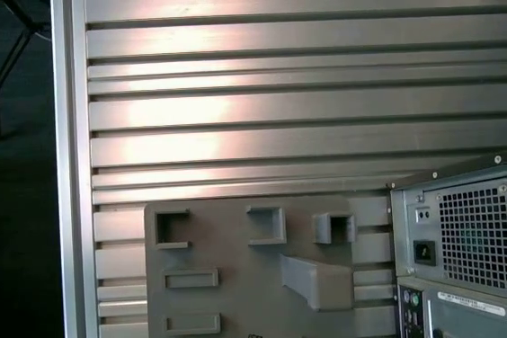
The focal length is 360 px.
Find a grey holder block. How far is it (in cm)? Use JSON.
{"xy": [324, 283], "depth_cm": 23.7}
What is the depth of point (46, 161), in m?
1.20
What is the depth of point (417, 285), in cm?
33.9
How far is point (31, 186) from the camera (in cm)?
119.9
